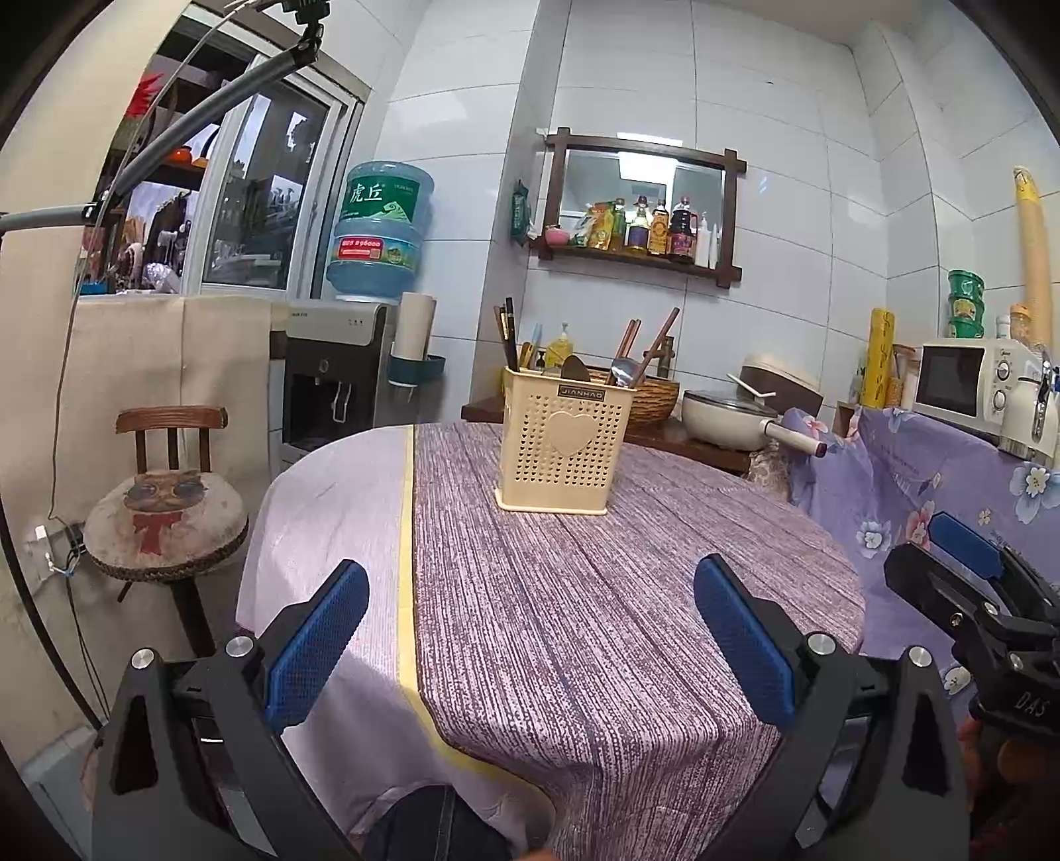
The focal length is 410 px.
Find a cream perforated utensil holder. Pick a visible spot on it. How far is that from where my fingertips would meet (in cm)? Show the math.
Where the fingertips would meet: pixel (530, 550), depth ≈ 13.1 cm
Cream perforated utensil holder: pixel (564, 428), depth ≈ 43.6 cm
Forward = object depth − fingertip depth = 43.6 − 13.1 = 30.5 cm
Right of the fingertips ≈ 3.7 cm
Down from the fingertips ≈ -5.2 cm
Distance = √(forward² + right² + down²) = √(30.5² + 3.7² + (-5.2)²) = 31.2 cm
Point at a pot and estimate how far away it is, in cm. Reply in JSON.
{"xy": [727, 422], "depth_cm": 93.6}
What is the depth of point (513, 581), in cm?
31.4
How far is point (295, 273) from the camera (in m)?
0.971
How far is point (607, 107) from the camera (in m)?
1.191
